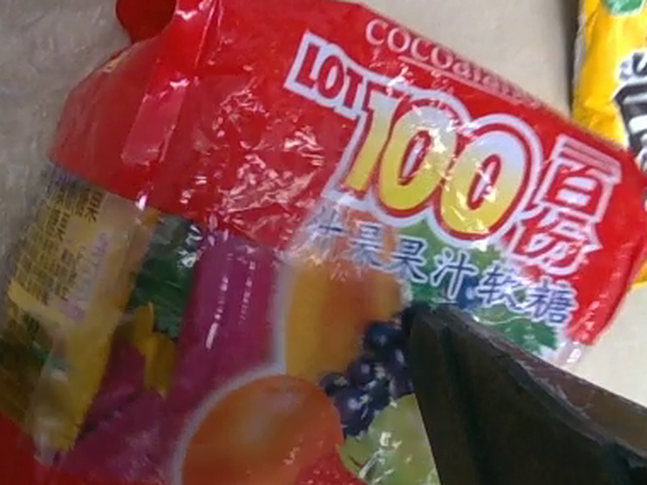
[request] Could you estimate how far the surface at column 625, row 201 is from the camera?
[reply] 17.1cm
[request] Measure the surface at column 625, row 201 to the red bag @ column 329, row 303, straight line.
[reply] 7.5cm
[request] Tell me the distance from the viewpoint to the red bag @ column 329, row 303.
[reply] 14.2cm
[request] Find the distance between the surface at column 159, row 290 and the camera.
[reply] 12.7cm
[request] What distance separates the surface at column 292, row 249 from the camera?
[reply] 13.6cm
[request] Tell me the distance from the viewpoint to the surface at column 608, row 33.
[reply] 25.5cm
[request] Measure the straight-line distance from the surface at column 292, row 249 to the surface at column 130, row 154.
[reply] 3.5cm
